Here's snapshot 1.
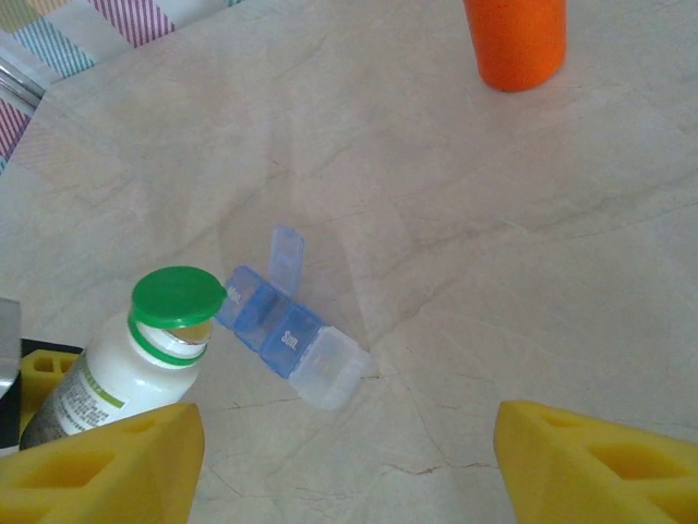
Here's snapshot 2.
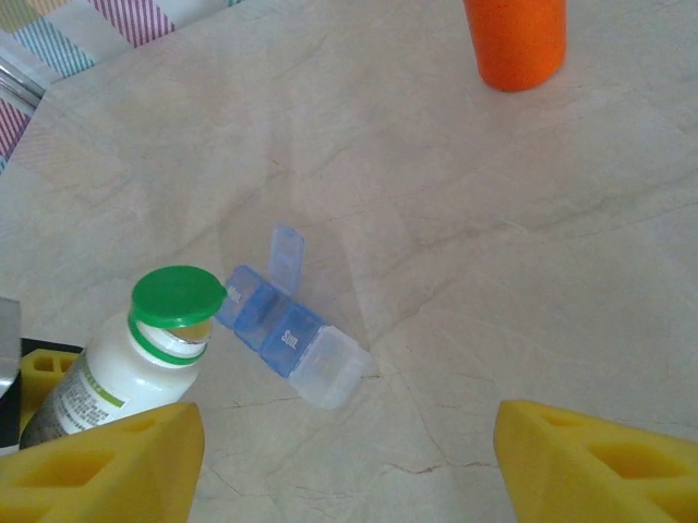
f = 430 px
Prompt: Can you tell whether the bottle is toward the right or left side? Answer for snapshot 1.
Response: left

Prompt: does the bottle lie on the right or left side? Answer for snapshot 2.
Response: left

